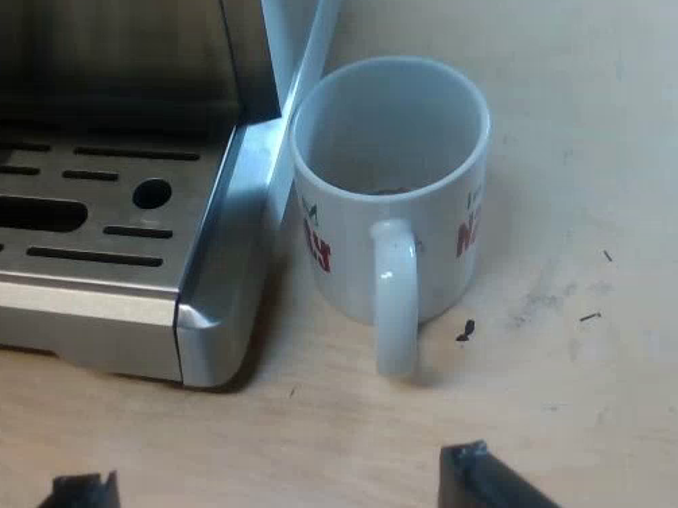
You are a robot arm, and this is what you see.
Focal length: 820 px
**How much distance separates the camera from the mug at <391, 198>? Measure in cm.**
31.4

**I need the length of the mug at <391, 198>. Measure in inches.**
5.5

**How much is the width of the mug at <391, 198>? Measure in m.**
0.075

